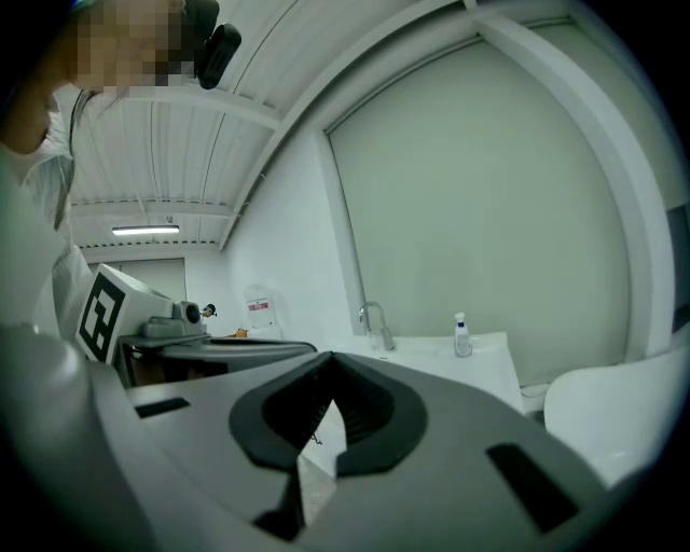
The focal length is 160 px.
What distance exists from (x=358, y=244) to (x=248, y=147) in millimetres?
1662

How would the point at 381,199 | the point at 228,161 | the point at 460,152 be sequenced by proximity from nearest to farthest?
the point at 460,152 → the point at 381,199 → the point at 228,161

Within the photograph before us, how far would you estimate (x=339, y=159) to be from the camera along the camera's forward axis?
1.127 meters

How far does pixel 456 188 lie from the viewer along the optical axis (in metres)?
0.633

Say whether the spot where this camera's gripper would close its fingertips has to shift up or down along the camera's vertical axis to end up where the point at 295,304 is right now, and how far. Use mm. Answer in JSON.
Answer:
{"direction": "down", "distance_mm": 199}

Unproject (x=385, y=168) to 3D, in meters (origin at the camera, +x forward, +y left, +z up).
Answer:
(0.879, -0.278, 0.657)

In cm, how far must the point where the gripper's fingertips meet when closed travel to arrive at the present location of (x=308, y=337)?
126.1

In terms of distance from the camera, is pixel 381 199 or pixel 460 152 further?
pixel 381 199

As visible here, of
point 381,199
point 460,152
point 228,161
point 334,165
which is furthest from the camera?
point 228,161

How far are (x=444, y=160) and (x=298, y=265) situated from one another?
120.1cm

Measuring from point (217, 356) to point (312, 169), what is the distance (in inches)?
52.79

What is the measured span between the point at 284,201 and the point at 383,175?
93.3cm

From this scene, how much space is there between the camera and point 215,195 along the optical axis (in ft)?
6.271

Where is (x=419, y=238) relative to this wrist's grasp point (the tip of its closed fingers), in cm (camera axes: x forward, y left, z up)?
(68.1, -42.2, 24.3)

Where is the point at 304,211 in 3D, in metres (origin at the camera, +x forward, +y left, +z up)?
(1.187, 0.276, 0.487)

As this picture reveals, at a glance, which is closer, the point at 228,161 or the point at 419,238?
the point at 419,238

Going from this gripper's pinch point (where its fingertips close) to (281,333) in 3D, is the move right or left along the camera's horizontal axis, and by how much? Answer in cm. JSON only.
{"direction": "left", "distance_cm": 60.2}

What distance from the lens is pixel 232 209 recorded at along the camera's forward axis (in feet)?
7.544

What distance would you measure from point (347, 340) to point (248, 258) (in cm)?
188.1

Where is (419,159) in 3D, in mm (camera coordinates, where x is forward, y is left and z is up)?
(733, -439, 642)

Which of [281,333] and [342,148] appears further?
[281,333]

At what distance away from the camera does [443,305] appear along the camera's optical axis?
2.361 ft

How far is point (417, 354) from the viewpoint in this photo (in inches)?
24.51

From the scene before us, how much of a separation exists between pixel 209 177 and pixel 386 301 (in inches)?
97.65

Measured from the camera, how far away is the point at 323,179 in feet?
3.375

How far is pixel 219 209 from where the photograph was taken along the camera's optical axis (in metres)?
2.151

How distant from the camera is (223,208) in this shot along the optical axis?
2.203 m
